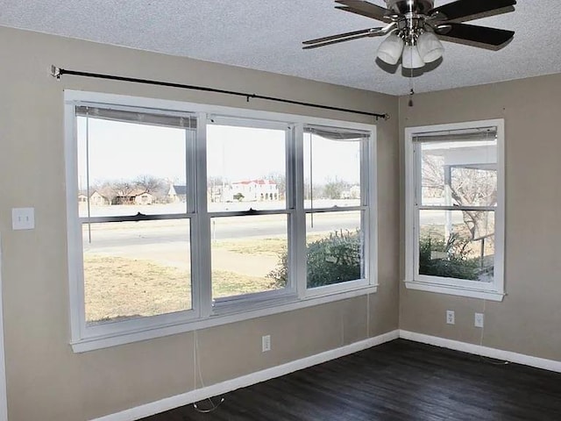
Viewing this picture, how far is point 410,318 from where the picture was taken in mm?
5297

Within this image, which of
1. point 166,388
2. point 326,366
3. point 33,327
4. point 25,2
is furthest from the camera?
point 326,366

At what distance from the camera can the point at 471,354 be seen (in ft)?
15.7

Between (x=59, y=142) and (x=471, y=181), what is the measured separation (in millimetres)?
3533

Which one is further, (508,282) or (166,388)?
(508,282)

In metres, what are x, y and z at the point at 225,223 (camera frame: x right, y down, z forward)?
(-0.42, 0.10, 3.98)

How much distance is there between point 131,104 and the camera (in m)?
3.41

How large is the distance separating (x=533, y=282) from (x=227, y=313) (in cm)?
261

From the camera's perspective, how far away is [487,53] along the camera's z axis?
3.68m

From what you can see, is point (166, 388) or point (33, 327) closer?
point (33, 327)

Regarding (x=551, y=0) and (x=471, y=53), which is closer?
(x=551, y=0)

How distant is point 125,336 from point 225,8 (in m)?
2.11

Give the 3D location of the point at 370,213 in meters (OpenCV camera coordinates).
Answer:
(0.87, 0.03, 5.06)

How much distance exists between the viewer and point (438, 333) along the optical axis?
200 inches

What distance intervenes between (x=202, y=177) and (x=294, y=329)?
1528 millimetres

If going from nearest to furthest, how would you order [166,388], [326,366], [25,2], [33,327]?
[25,2], [33,327], [166,388], [326,366]

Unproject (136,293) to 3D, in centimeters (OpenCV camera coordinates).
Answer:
(-96, 55, 351)

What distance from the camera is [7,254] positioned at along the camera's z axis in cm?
295

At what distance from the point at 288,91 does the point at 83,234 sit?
6.56 ft

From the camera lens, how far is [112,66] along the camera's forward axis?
3.33 m

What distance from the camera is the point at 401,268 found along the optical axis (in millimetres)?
5336

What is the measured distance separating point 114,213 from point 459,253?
321cm

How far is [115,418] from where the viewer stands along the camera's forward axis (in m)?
3.36
